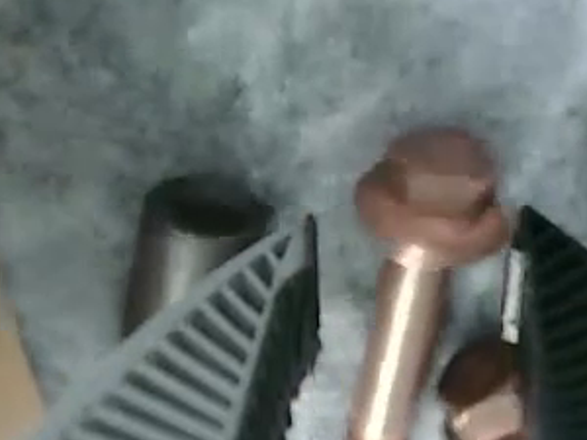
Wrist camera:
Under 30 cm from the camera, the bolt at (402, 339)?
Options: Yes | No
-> Yes
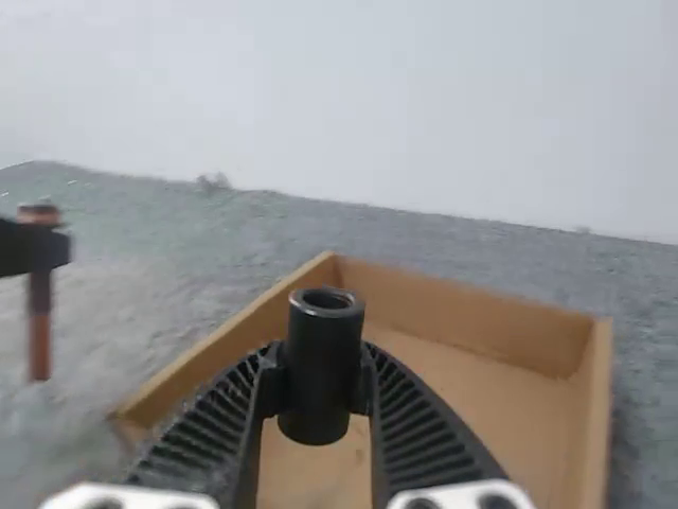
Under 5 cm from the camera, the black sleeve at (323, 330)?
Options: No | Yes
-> No
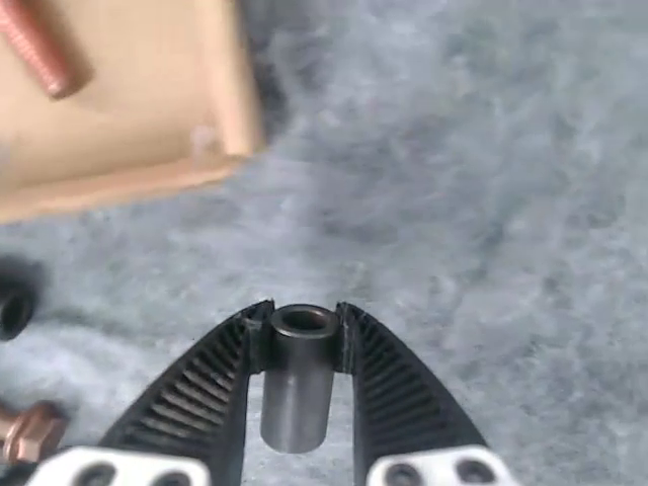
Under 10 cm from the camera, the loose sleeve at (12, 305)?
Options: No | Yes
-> No
